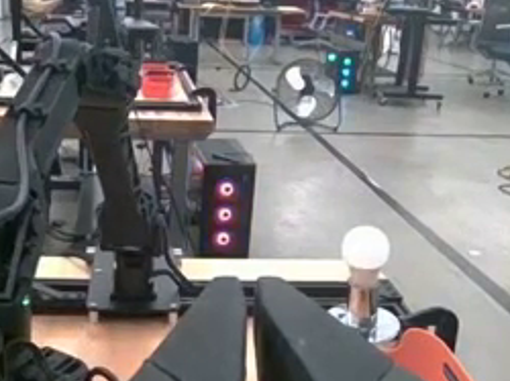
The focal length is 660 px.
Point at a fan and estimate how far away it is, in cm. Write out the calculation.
Location: (304, 88)
Endpoints: (307, 60), (307, 125)
Size in the image = 125 − 60 = 65 px
Physical size ≈ 54.5 cm
Depth = focal length × physical size / size in the image = 660 × 54.5 / 65 = 553.4 cm
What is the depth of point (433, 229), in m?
3.757
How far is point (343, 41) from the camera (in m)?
5.457
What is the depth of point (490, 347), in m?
2.556
